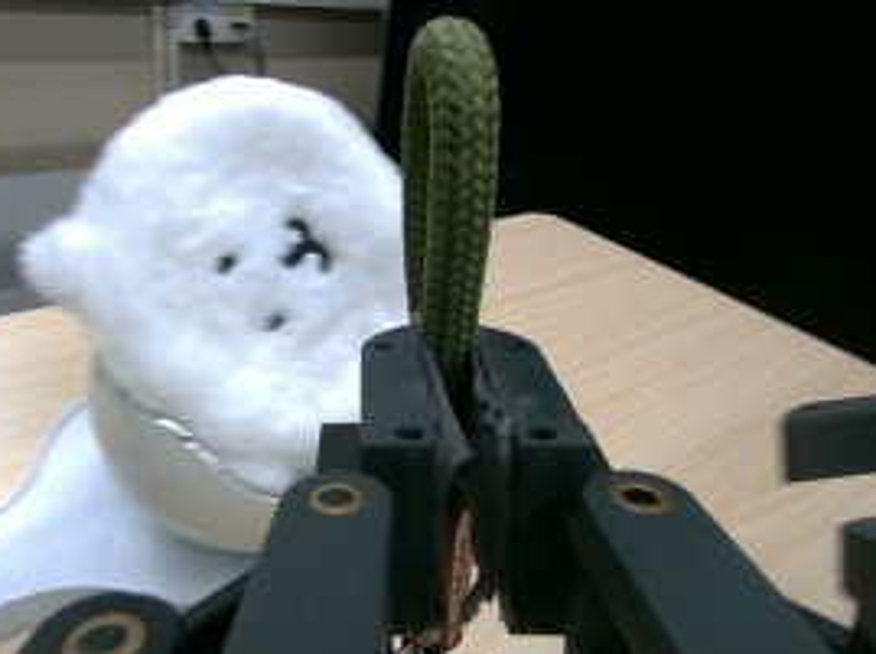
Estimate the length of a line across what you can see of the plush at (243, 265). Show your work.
Physical size ≈ 12.7 cm
Endpoints: (135, 395), (361, 126)
Size in the image = sqrt((361 - 135)^2 + (395 - 126)^2) = 351 px
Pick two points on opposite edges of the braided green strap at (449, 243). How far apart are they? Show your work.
Physical size ≈ 5.3 cm
Endpoints: (449, 17), (449, 392)
Size in the image = 392 - 17 = 375 px
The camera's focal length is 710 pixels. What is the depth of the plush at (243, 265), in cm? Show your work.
Distance from the camera = focal length * physical size / size in the image = 710 * 12.7 / 351 = 25.7 cm
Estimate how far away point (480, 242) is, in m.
0.094
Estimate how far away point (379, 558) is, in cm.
6.3
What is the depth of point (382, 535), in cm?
6.6
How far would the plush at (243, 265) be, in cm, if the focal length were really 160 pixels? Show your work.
Distance from the camera = focal length * physical size / size in the image = 160 * 12.7 / 351 = 5.8 cm
